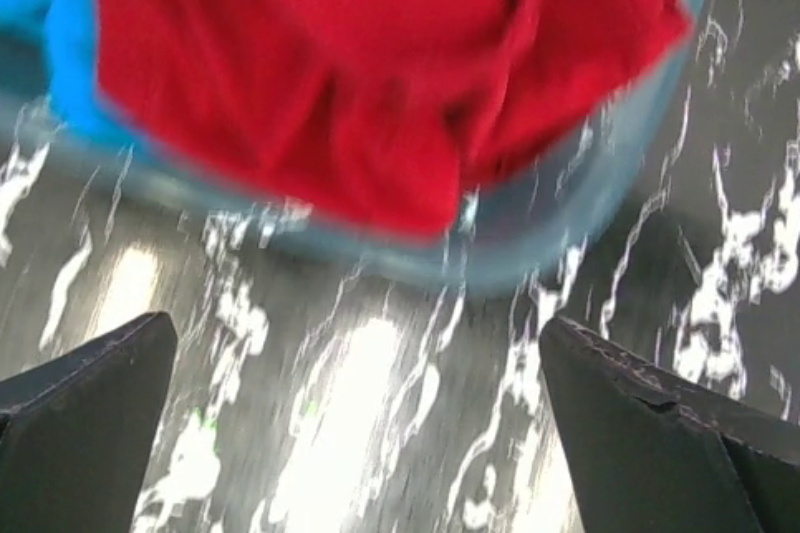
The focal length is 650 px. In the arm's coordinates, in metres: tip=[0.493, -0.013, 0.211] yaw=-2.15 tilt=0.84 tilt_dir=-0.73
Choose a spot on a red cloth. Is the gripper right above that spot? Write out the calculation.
Red cloth: pixel (360, 32)
Where the gripper would land: (300, 277)
Error right in the picture ≈ 0.012 m
Error up in the picture ≈ 0.091 m
Picture right, in the arm's axes = (cos(yaw), sin(yaw)) = (cos(-2.15), sin(-2.15)) = (-0.547, -0.837)
Picture up, in the arm's axes = (-sin(yaw), cos(yaw)) = (0.837, -0.547)
Move = error right · picture right + error up · picture up = 0.012 · (-0.547, -0.837) + 0.091 · (0.837, -0.547) = (0.070, -0.060) m
New position = tip + move = (0.493, -0.013) + (0.070, -0.060) = (0.563, -0.073) m
Length of the move = √(0.070² + (-0.060)²) = 0.092 m
Lined up (within 0.02 m)? 0.092 ≥ 0.02, so no
